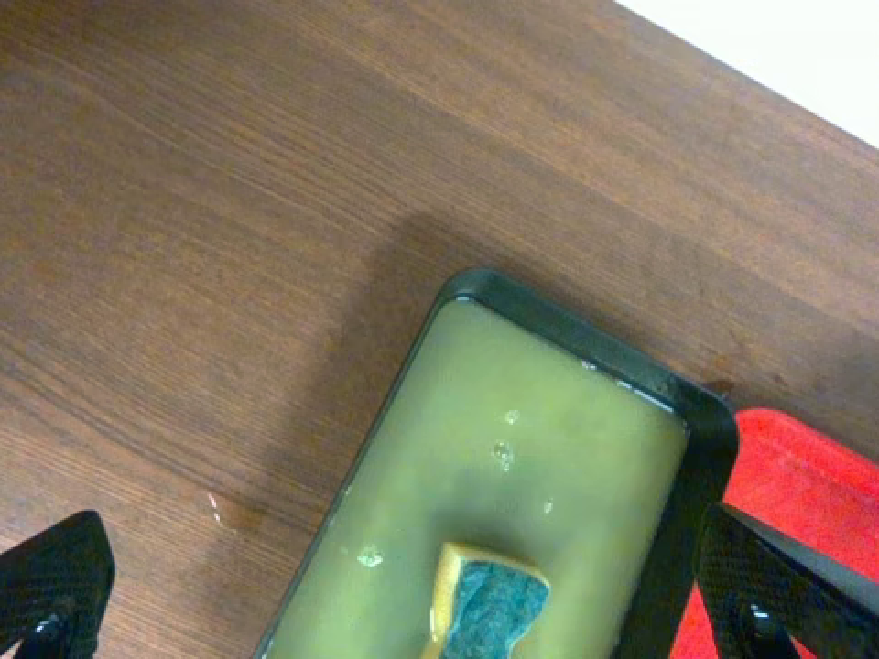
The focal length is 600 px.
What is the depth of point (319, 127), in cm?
37.0
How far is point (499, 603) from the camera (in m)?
0.298
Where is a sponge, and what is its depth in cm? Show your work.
Pixel: (489, 586)
Endpoints: (434, 599), (537, 616)
Span in the image = √((537 − 434)² + (616 − 599)²) = 104 px
Actual span ≈ 5.3 cm
Depth = focal length × actual span / span in the image = 600 × 5.3 / 104 = 30.6 cm
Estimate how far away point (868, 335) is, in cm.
41.3
